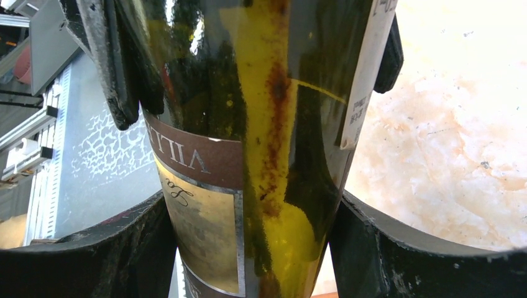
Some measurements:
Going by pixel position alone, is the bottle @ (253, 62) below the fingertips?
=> No
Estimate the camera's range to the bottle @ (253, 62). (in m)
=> Around 0.058 m
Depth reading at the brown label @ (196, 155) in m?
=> Around 0.072 m
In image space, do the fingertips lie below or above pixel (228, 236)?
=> Above
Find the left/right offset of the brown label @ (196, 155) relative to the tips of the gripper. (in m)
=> Left by 0.014 m
